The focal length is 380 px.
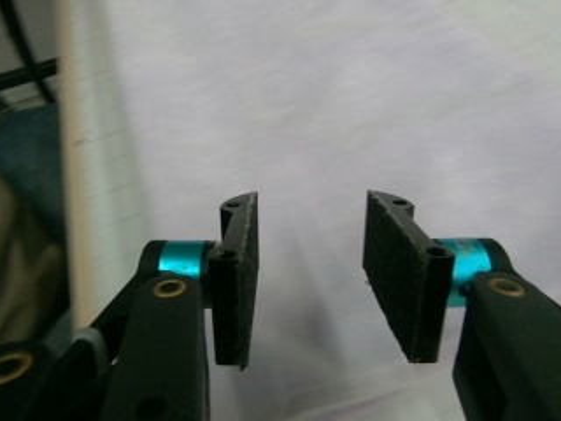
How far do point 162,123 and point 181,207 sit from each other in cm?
5.8

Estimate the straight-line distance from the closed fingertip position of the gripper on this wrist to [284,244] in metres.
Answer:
0.045

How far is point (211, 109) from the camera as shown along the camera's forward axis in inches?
8.04

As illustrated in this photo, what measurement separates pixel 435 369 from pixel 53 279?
258 mm

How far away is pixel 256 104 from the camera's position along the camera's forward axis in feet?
0.666

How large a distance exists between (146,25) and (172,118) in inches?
3.95

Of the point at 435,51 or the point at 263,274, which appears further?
the point at 435,51

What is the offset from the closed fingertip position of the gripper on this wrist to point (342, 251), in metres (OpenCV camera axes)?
(0.018, 0.010, 0.039)

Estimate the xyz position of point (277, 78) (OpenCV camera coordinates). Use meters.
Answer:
(-0.002, -0.074, 0.212)

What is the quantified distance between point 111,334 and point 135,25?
0.252m

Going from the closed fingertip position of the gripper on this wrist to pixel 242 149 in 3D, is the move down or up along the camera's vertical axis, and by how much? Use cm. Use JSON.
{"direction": "up", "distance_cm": 3.6}

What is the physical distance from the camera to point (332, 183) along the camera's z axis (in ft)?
0.557

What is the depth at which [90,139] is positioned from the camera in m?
0.202

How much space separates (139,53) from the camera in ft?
0.786

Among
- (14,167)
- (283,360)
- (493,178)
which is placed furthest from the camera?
(14,167)

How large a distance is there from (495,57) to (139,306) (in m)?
0.219

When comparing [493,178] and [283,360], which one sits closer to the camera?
[283,360]

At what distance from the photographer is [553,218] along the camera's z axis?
0.150 meters

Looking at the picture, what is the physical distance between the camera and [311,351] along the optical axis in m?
0.133

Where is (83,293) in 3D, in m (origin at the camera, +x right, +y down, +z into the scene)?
(-0.080, 0.034, 0.152)

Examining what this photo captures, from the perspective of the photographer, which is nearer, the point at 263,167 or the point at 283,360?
the point at 283,360

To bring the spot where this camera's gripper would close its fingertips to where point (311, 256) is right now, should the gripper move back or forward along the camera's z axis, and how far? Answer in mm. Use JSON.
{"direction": "forward", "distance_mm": 40}

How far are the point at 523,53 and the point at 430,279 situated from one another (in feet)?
0.626

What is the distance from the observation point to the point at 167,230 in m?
0.165

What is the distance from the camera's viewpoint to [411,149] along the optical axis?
0.577ft

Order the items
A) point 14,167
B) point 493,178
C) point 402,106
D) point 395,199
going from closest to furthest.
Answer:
1. point 395,199
2. point 493,178
3. point 402,106
4. point 14,167

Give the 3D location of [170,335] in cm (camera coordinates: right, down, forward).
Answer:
(-1.7, 1.9, 5.7)
